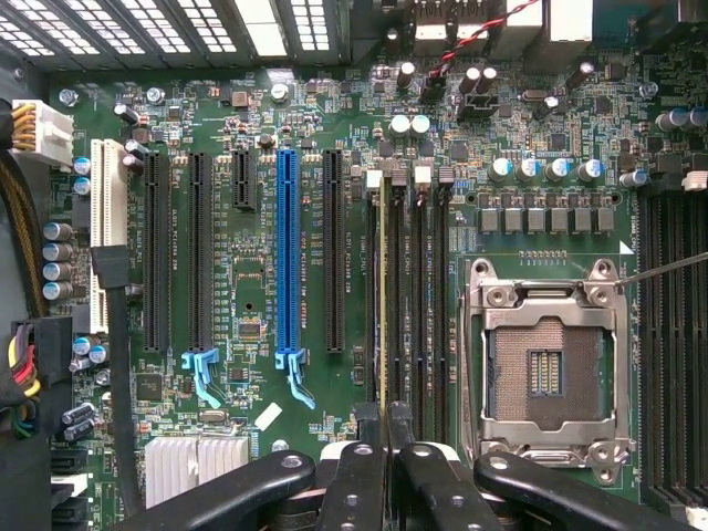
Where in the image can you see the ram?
(384, 299)

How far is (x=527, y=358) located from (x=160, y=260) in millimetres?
173

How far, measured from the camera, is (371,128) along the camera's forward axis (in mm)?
203

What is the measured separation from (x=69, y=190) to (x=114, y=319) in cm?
6.9

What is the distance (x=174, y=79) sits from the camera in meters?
0.205

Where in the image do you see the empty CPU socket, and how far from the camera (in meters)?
(548, 370), 0.197 meters

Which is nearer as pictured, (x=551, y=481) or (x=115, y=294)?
(x=551, y=481)

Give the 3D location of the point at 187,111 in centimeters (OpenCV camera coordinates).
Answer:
(-7.8, -7.6, 20.5)

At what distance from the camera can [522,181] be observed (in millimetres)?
200

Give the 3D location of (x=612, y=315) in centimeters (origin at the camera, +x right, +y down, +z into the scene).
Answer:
(11.7, 2.0, 19.4)

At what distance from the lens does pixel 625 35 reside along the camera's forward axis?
19.9 centimetres

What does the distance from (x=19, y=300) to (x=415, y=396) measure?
0.186 metres

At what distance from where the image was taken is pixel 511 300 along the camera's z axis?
0.644 ft

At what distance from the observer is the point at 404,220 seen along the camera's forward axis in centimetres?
19.9

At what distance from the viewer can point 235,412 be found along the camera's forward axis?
0.663 feet

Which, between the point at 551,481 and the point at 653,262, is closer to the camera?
the point at 551,481

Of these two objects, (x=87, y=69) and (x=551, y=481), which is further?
(x=87, y=69)

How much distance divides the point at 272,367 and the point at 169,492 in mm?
70

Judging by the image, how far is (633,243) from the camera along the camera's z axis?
19.9 cm
